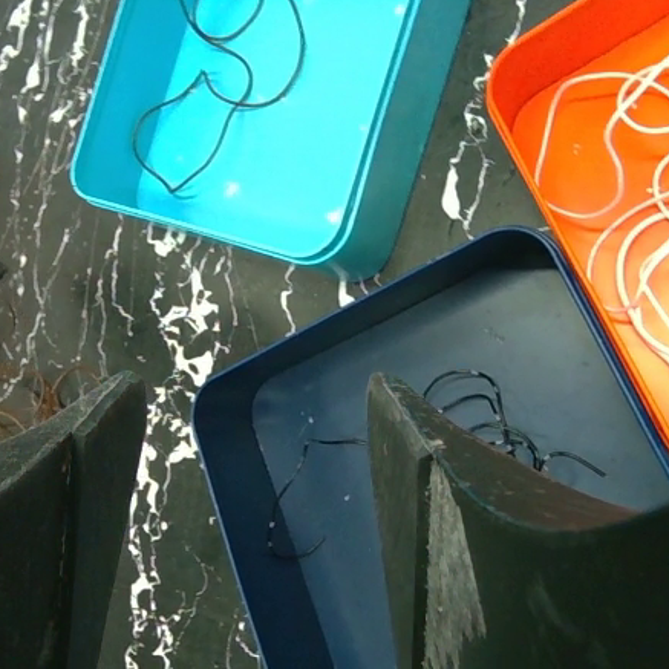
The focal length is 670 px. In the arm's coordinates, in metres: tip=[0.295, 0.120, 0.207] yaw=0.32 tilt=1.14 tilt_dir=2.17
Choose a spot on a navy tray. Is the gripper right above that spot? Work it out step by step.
Navy tray: at (486, 313)
Going straight down, the gripper lands at: (475, 411)
Offset right in the image: about 0.009 m
Offset up in the image: about 0.046 m
Image right, in the arm's axes = (cos(yaw), sin(yaw)) = (cos(0.32), sin(0.32)) = (0.949, 0.315)
Image up, in the arm's axes = (-sin(yaw), cos(yaw)) = (-0.315, 0.949)
Move = offset right * image right + offset up * image up = 0.009 * (0.949, 0.315) + 0.046 * (-0.315, 0.949) = (-0.006, 0.046) m
Goal = tip + move = (0.295, 0.120) + (-0.006, 0.046) = (0.289, 0.166) m
Length of the move = sqrt((-0.006)^2 + 0.046^2) = 0.046 m
Lined up (within 0.02 m)? 0.046 >= 0.02, so no
